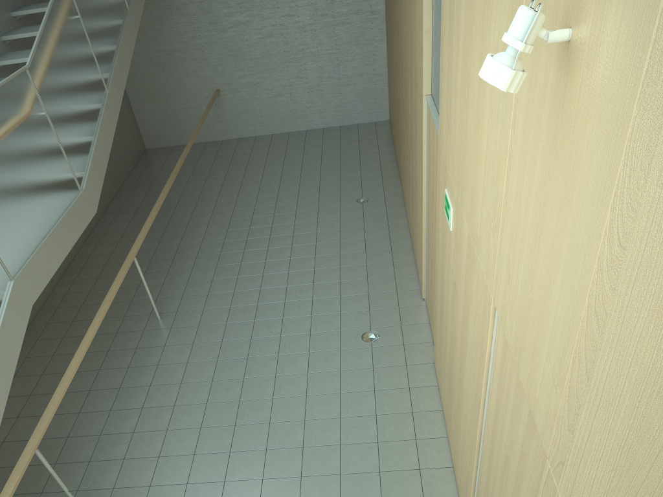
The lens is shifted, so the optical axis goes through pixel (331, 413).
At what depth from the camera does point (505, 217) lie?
2.17 meters

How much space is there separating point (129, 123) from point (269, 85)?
8.65ft

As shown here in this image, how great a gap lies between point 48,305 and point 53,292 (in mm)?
309

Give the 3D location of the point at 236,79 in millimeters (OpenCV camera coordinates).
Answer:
(-1686, -5924, 9776)

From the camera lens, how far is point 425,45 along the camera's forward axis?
14.4 ft

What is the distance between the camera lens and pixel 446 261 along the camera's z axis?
3.95 metres

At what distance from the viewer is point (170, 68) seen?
9.66m

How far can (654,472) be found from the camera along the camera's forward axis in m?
1.12

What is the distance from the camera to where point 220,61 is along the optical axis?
9.57 meters

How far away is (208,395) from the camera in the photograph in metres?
5.37

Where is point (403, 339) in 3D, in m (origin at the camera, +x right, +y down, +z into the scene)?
(0.73, -0.76, 5.64)

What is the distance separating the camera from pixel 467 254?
3.09 metres

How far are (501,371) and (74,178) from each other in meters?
4.39

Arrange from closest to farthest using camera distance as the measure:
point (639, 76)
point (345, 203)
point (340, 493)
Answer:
point (639, 76)
point (340, 493)
point (345, 203)

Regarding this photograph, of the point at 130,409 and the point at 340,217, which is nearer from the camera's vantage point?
the point at 130,409

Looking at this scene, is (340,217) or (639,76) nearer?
(639,76)

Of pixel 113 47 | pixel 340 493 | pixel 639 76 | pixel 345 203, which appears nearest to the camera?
pixel 639 76

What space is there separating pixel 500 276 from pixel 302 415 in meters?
2.94

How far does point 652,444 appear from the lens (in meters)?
1.12

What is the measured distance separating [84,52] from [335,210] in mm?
3571

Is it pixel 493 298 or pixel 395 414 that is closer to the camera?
pixel 493 298

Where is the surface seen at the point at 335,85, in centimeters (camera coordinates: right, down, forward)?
(8, -585, 983)

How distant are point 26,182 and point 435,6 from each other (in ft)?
11.1
